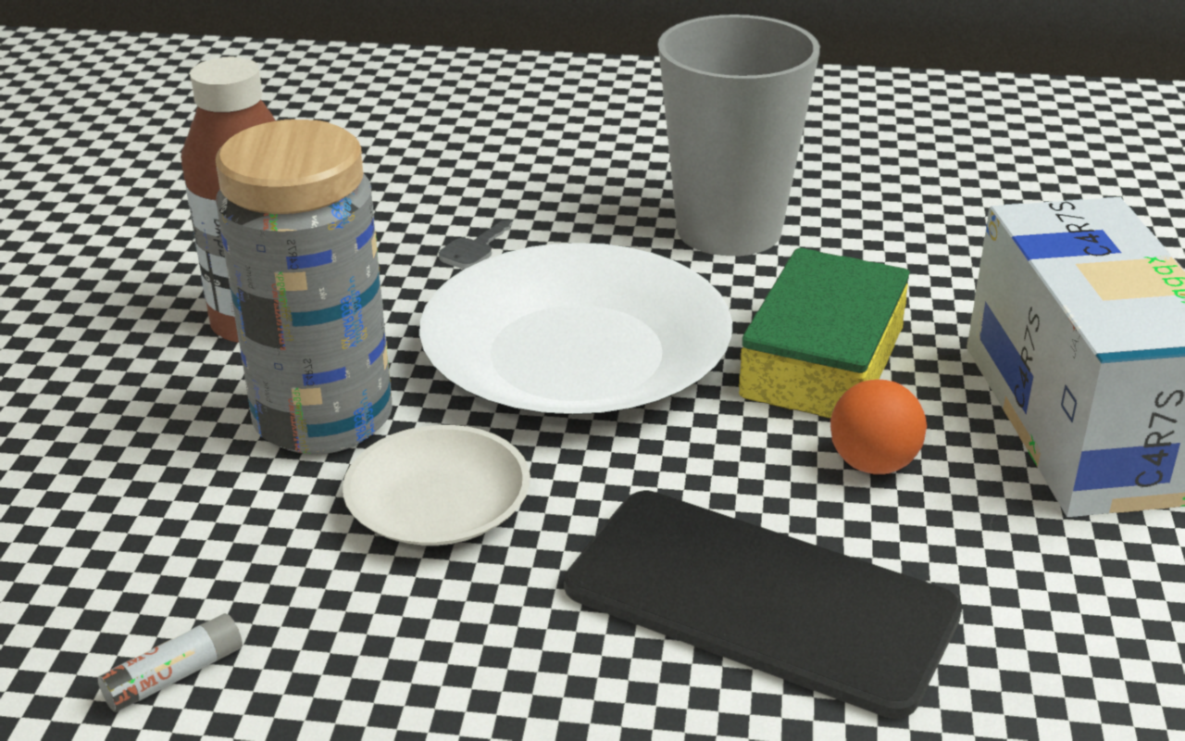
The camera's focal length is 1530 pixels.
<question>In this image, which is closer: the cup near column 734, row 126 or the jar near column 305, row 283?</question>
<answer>The jar.</answer>
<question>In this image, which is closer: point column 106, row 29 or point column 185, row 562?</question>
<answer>Point column 185, row 562.</answer>
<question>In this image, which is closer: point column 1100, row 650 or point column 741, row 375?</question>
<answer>Point column 1100, row 650.</answer>
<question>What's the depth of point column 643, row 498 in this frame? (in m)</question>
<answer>0.624 m.</answer>
